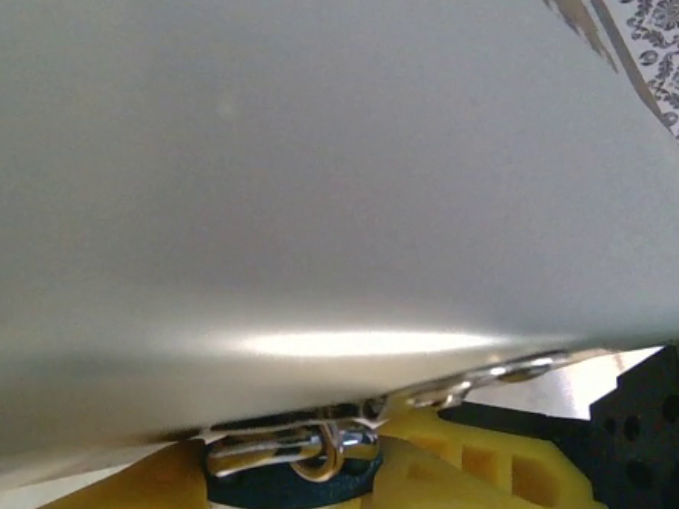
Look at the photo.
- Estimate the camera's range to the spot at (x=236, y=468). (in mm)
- 79 millimeters
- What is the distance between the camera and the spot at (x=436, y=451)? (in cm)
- 14.3 centimeters
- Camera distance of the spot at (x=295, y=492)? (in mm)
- 81 millimeters
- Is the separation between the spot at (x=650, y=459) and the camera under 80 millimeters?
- No
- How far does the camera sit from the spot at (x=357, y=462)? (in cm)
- 8.3 centimeters
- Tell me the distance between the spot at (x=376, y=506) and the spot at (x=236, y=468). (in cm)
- 1.9 centimeters
